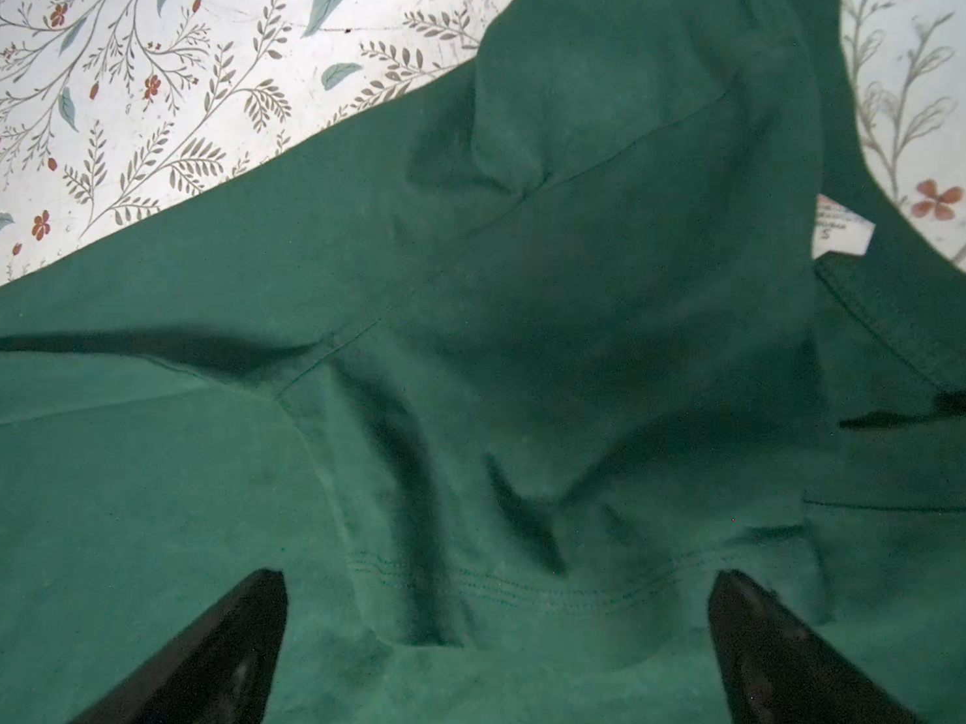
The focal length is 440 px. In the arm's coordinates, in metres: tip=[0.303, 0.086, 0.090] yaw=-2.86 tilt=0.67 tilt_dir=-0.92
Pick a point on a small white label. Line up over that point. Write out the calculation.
Small white label: at (841, 233)
Where the gripper would land: (541, 531)
Offset right in the picture ≈ 0.099 m
Offset up in the picture ≈ 0.090 m
Picture right, in the arm's axes = (cos(yaw), sin(yaw)) = (cos(-2.86), sin(-2.86)) = (-0.961, -0.278)
Picture up, in the arm's axes = (-sin(yaw), cos(yaw)) = (0.278, -0.961)
Move = offset right × picture right + offset up × picture up = 0.099 × (-0.961, -0.278) + 0.090 × (0.278, -0.961) = (-0.070, -0.114) m
Target = tip + move = (0.303, 0.086) + (-0.070, -0.114) = (0.233, -0.028) m
Distance to move = √((-0.070)² + (-0.114)²) = 0.134 m
Lined up before the move (within 0.02 m)? 0.134 ≥ 0.02, so no
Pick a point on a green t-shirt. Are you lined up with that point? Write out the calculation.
Green t-shirt: at (484, 372)
Where the gripper would land: (541, 531)
Offset right in the picture ≈ -0.021 m
Offset up in the picture ≈ 0.052 m
Picture right, in the arm's axes = (cos(yaw), sin(yaw)) = (cos(-2.86), sin(-2.86)) = (-0.961, -0.278)
Picture up, in the arm's axes = (-sin(yaw), cos(yaw)) = (0.278, -0.961)
Move = offset right × picture right + offset up × picture up = -0.021 × (-0.961, -0.278) + 0.052 × (0.278, -0.961) = (0.035, -0.044) m
Target = tip + move = (0.303, 0.086) + (0.035, -0.044) = (0.338, 0.042) m
Distance to move = √(0.035² + (-0.044)²) = 0.056 m
Lined up (within 0.02 m)? 0.056 ≥ 0.02, so no
